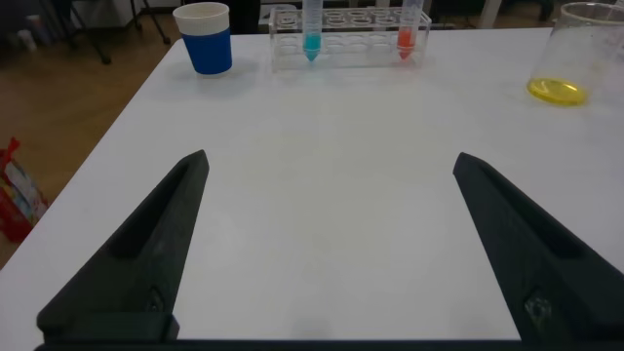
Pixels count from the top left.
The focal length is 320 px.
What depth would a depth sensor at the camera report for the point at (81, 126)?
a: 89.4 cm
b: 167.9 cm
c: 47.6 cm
b
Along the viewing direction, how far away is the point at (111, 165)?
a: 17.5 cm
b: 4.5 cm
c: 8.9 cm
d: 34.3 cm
d
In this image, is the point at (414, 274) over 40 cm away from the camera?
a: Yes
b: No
b
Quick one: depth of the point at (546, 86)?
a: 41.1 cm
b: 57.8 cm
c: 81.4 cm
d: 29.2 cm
a
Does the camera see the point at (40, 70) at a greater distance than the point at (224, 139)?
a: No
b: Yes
b
